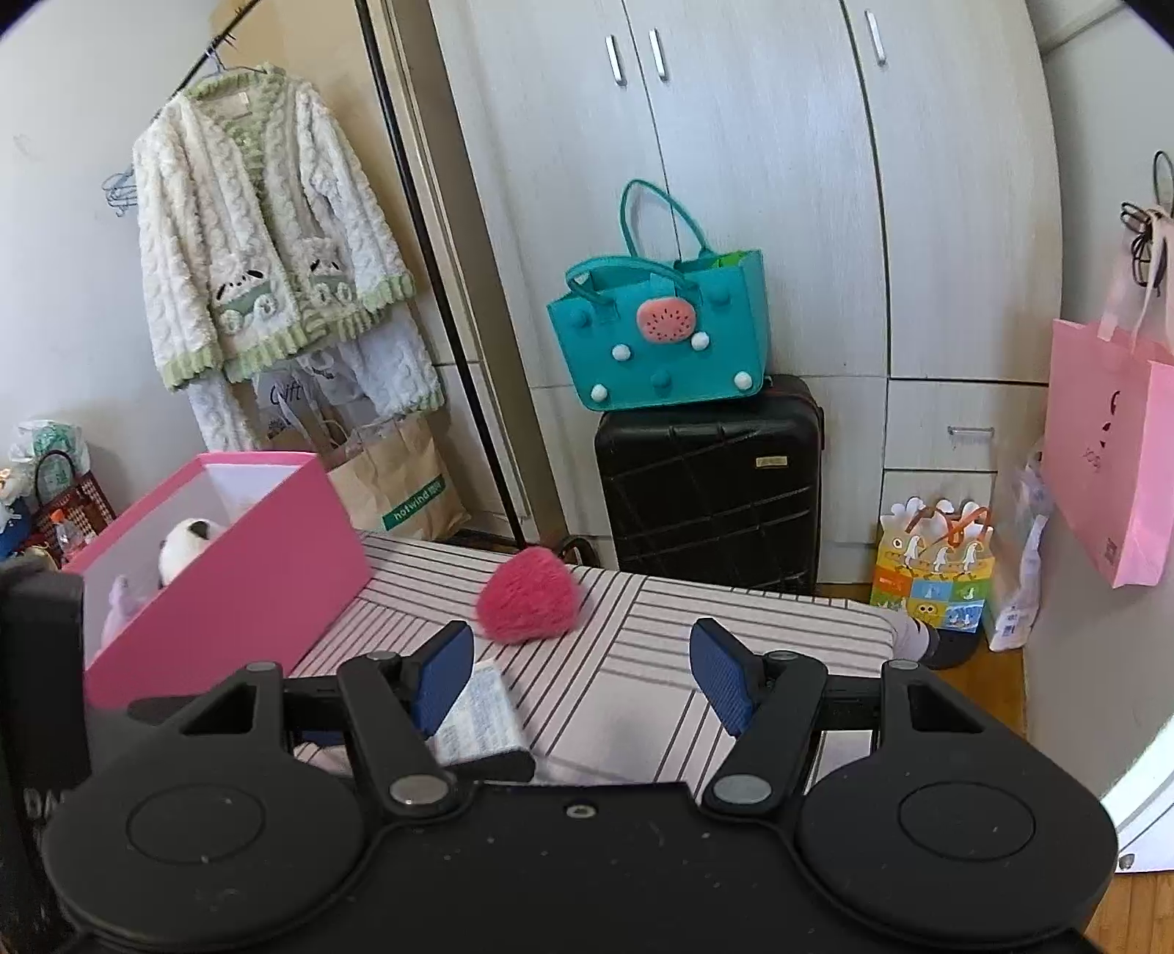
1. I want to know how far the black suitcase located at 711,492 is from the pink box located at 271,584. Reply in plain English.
Between the black suitcase located at 711,492 and the pink box located at 271,584, the distance is 65.3 cm.
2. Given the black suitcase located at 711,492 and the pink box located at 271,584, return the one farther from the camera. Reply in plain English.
Given the black suitcase located at 711,492 and the pink box located at 271,584, the farther one from the lens is the black suitcase.
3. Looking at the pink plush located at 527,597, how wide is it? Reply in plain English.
To grasp the pink plush located at 527,597, the gripper must open about 6.0 cm.
